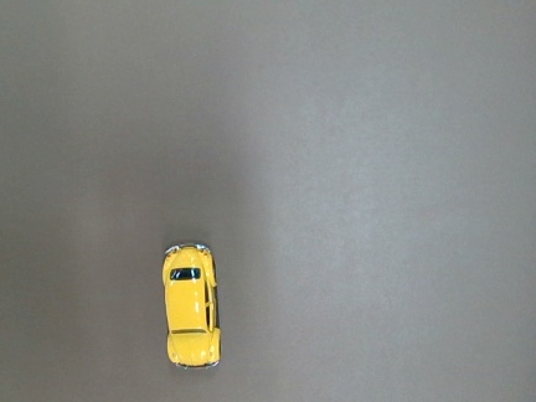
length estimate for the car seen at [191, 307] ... 11 centimetres
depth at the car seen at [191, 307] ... 41 centimetres
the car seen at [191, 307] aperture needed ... 4 centimetres
